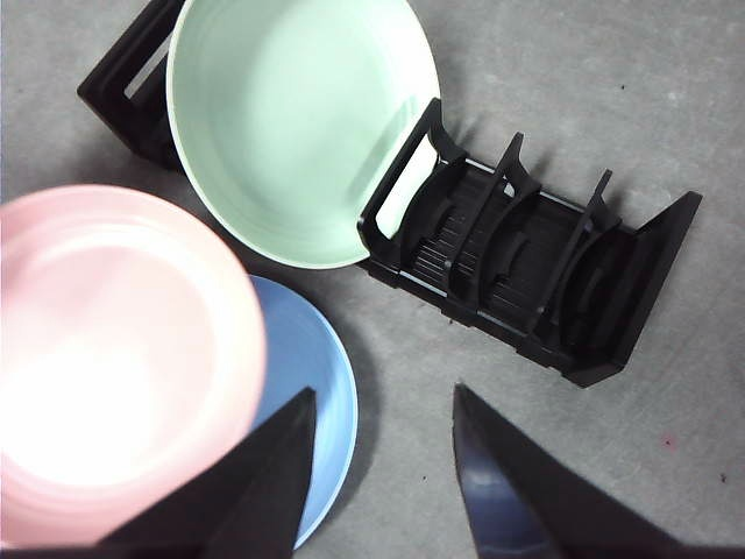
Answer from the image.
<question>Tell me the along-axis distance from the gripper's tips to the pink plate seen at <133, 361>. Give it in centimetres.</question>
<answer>Roughly 15.4cm.</answer>
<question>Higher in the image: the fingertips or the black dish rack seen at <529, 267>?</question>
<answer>The black dish rack seen at <529, 267>.</answer>
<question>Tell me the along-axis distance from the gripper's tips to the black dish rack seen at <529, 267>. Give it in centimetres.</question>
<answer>Roughly 25.0cm.</answer>
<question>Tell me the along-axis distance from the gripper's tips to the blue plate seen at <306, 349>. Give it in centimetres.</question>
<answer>Roughly 22.4cm.</answer>
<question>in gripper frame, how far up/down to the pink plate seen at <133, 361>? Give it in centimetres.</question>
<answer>7.8cm down.</answer>
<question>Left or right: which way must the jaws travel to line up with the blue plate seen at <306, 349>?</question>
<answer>Left.</answer>
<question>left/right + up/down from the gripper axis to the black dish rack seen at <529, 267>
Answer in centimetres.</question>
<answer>10.6cm right and 5.7cm down.</answer>
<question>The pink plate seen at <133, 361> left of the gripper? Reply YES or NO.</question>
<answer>YES.</answer>
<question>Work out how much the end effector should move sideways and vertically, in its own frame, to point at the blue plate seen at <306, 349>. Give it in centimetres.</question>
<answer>5.4cm left and 11.0cm down.</answer>
